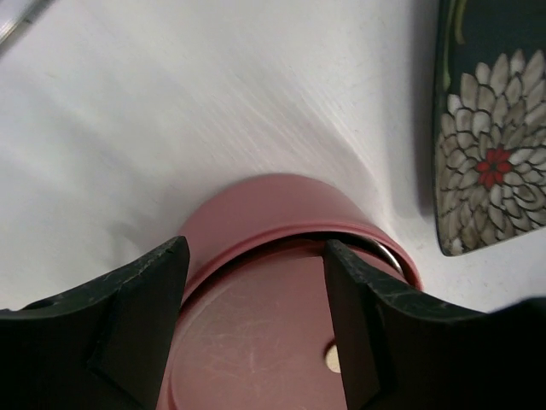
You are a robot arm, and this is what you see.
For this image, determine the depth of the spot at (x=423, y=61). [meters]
0.194m
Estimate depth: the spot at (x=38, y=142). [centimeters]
16.9cm
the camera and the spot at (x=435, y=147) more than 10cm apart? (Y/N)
Y
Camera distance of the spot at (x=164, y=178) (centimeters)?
19.1cm
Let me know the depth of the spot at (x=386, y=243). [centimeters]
16.1cm
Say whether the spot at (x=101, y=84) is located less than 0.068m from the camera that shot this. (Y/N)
N
